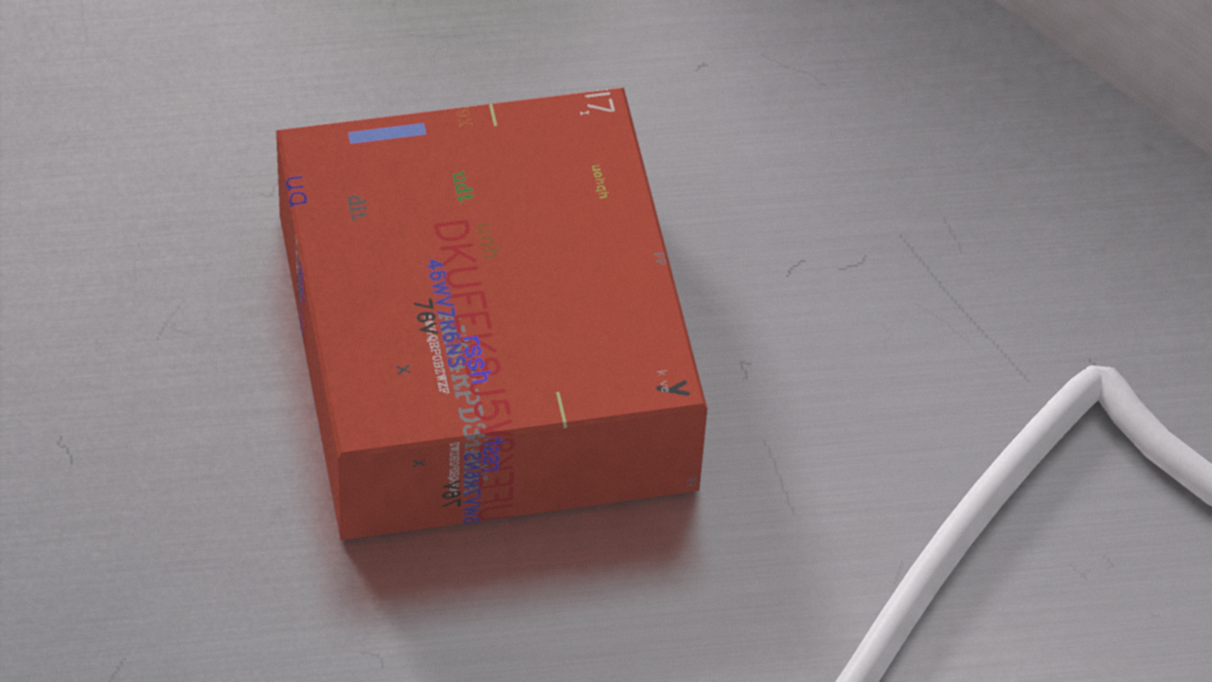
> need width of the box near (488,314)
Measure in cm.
7.3
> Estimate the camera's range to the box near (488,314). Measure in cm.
77.0
